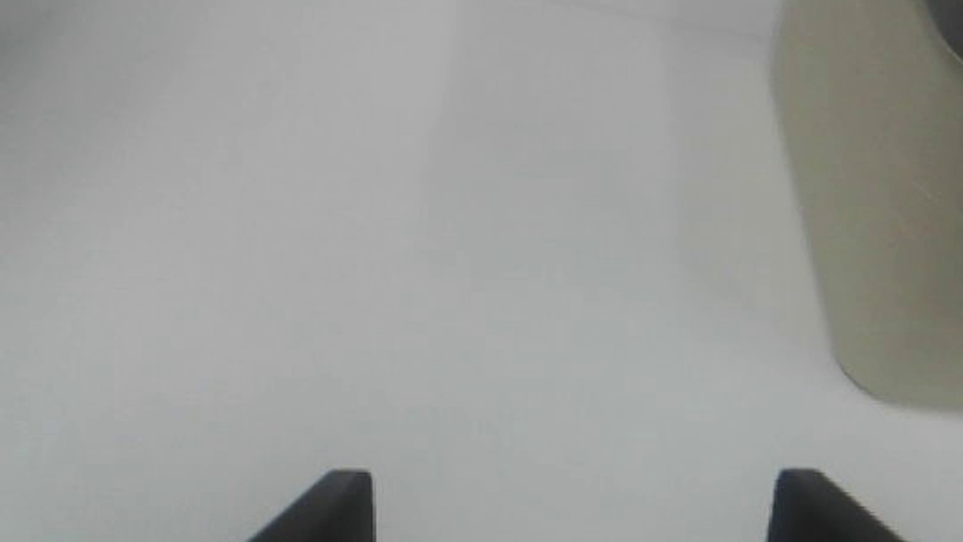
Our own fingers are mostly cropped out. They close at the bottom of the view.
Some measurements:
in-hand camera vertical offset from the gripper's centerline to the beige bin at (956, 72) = Up 32 millimetres
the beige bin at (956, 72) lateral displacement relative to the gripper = Right 156 millimetres
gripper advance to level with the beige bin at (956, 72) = 257 millimetres
